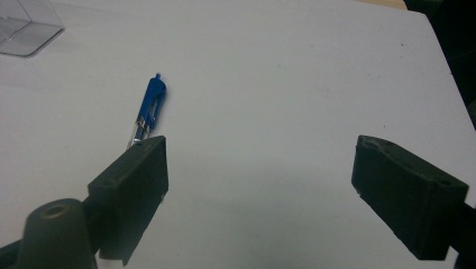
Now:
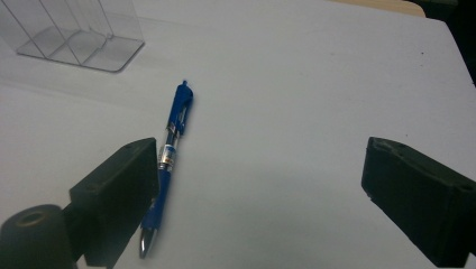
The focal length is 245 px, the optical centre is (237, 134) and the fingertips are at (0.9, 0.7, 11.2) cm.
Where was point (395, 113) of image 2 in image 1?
[375, 105]
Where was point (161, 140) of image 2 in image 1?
[129, 135]
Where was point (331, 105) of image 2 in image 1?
[312, 98]
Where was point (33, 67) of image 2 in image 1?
out of view
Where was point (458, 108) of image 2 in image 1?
[437, 98]
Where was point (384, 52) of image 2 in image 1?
[364, 43]
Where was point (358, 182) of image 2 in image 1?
[348, 179]
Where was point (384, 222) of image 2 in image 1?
[372, 218]
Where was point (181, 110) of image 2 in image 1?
[152, 104]
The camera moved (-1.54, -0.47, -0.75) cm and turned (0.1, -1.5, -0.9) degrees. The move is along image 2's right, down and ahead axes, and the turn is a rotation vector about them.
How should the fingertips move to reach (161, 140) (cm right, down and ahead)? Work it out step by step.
In image 1: (129, 135)
Lens distortion: small
With the camera's turn undone = (129, 135) rotated by (-0.1, 1.5, 0.9) degrees = (137, 134)
Parallax in x = 137 - 161 = -24 px
Pixels from centre = 137 - 237 = -100 px
Depth = (focal length * move right - pixels from centre * move ahead) / parallax = (245 * (-1.54) - (-100) * (-0.75)) / (-24) = (-377.3 - 75) / (-24) = -452.3 / (-24) = 18.8 cm
Right of the camera = (x - centre x) * depth / focal length = (161 - 237) * 18.8 / 245 = -5.8 cm
Down from the camera = (y - centre y) * depth / focal length = (140 - 134) * 18.8 / 245 = 0.5 cm
Offset = (right, down, depth) - fingertips = (-5.8, 0.5, 18.8) - (0.9, 0.7, 11.2) = (-6.7, -0.2, 7.6) cm
Between the fingers? no
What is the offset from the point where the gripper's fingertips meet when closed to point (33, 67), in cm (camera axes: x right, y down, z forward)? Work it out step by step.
In image 1: out of view, so can't triangulate
Depth by eye ~ 24.6 cm
Right of the camera ~ -20.8 cm
Down from the camera ~ -6.7 cm
Offset = (right, down, depth) - fingertips = (-20.8, -6.7, 24.6) - (0.9, 0.7, 11.2) = (-21.7, -7.4, 13.4) cm
Between the fingers? no
